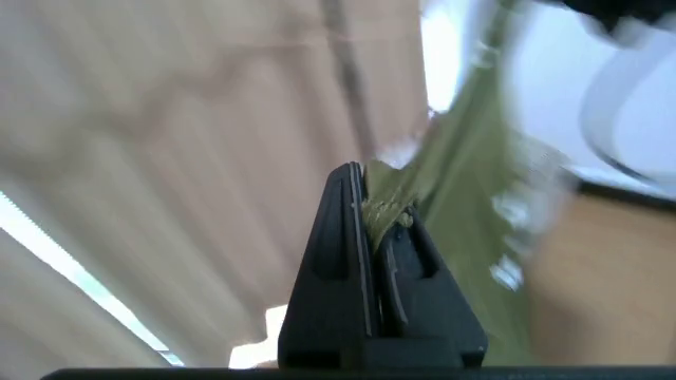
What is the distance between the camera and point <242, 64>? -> The camera is 82.7 centimeters from point <242, 64>.
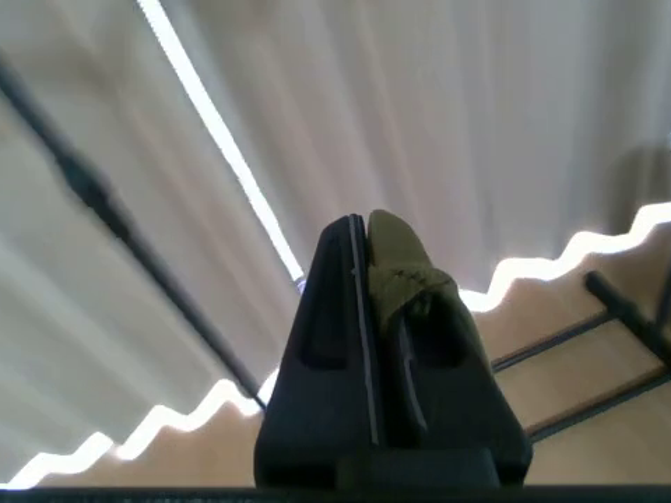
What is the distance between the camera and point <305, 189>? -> The camera is 82.2 centimeters from point <305, 189>.
